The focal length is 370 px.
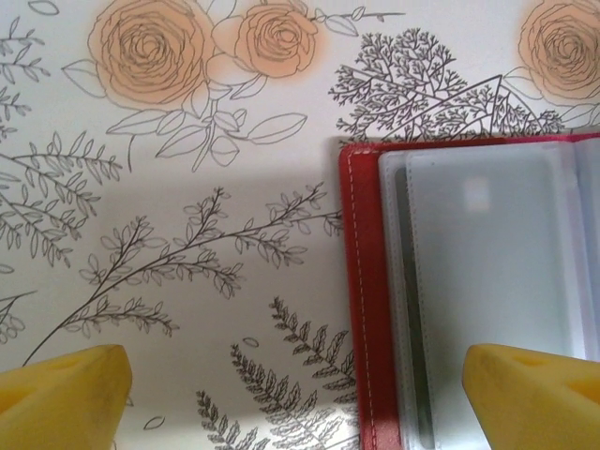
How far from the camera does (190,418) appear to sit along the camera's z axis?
0.115 metres

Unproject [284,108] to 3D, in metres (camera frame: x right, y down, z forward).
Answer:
(-0.006, -0.039, 0.122)

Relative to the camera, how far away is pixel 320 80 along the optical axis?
12.3 centimetres

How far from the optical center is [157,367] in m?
0.115

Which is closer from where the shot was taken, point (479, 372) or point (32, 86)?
point (479, 372)

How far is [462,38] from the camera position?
12.8cm

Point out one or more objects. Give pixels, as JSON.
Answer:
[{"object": "greyish clear pocket", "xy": [487, 253]}]

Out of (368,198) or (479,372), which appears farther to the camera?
(368,198)

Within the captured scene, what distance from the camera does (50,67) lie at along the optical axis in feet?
0.382

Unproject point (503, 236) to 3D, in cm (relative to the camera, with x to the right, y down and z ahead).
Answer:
(6.4, 0.4, 11.6)

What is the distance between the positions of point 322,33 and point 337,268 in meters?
0.080

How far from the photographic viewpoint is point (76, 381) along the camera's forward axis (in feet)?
0.243

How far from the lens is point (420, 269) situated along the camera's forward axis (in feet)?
0.371

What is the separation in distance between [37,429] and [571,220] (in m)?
0.151

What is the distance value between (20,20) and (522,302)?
18.5cm

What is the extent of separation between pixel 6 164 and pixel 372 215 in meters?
0.117

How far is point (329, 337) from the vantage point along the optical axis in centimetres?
12.0

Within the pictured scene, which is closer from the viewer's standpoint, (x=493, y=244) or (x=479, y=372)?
(x=479, y=372)
